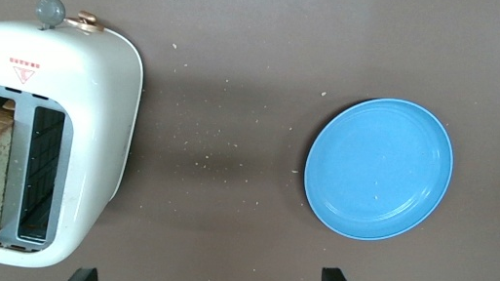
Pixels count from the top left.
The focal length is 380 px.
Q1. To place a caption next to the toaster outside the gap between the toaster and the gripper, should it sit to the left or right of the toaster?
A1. left

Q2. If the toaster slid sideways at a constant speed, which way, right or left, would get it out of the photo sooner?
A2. left

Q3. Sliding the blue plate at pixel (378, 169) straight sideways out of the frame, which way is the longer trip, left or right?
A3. left

